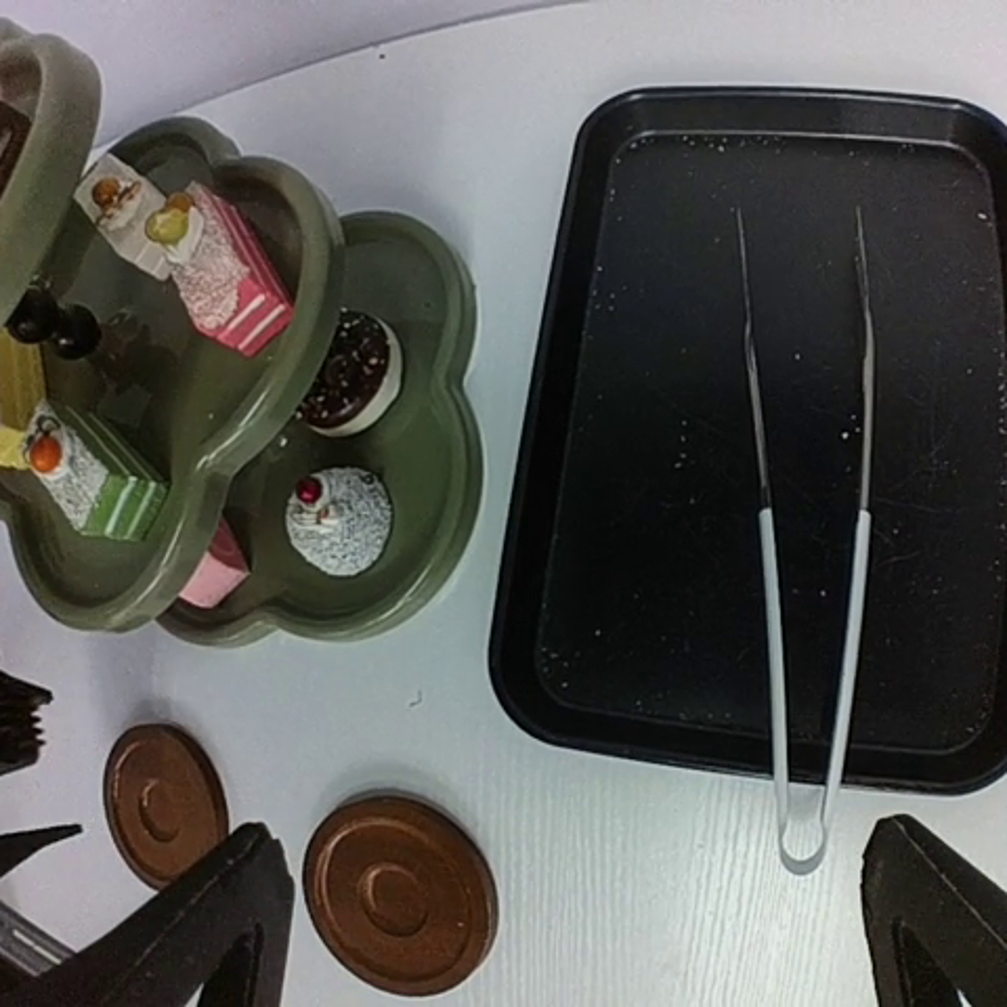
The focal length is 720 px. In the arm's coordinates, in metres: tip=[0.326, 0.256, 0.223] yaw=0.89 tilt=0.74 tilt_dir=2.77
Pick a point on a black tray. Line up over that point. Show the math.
Black tray: pixel (630, 651)
Spot straight below the gripper: (715, 734)
Gap right in the picture: about -0.037 m
Gap up in the picture: about 0.038 m
Picture right, in the arm's axes = (cos(yaw), sin(yaw)) = (cos(0.89), sin(0.89)) = (0.629, 0.777)
Picture up, in the arm's axes = (-sin(yaw), cos(yaw)) = (-0.777, 0.629)
Move = gap right * picture right + gap up * picture up = -0.037 * (0.629, 0.777) + 0.038 * (-0.777, 0.629) = (-0.053, -0.005) m
Goal = tip + move = (0.326, 0.256) + (-0.053, -0.005) = (0.273, 0.251) m
Length of the move = sqrt((-0.053)^2 + (-0.005)^2) = 0.053 m
Already lined up (within 0.02 m)? 0.053 >= 0.02, so no
